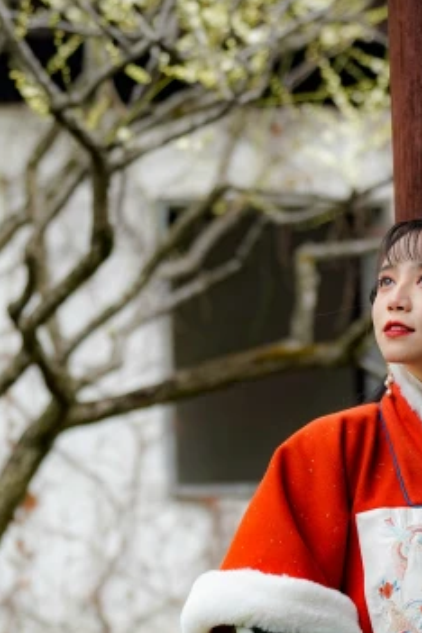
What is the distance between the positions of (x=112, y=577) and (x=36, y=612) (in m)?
0.37

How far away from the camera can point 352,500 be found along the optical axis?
2.54 meters

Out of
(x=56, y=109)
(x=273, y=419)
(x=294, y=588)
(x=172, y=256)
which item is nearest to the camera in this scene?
(x=294, y=588)

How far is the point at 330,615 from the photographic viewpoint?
242 cm

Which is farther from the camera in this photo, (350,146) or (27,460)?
(350,146)

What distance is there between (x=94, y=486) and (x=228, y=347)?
6.02ft

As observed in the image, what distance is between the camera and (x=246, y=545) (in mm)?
2459

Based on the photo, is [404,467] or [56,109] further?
[56,109]

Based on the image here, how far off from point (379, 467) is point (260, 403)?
20.5 ft

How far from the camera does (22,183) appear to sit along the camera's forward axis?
22.9 feet

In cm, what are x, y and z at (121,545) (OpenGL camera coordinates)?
(-40, -102, -701)

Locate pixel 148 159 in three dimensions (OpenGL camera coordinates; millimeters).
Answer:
(-282, 710, -7100)

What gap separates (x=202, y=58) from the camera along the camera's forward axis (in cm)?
568

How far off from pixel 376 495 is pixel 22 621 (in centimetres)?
461

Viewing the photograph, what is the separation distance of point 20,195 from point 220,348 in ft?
6.41

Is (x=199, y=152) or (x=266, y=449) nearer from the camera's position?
(x=199, y=152)

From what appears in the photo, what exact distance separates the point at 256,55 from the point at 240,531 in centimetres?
389

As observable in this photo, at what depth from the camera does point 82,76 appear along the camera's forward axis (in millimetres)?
6216

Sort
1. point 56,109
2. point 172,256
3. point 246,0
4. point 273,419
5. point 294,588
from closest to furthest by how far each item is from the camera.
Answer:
point 294,588 → point 56,109 → point 246,0 → point 172,256 → point 273,419

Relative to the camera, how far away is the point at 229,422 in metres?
8.85

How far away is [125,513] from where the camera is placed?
703cm

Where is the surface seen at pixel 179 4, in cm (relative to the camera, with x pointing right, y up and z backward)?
(-12, 114, -573)

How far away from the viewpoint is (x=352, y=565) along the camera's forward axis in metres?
2.52
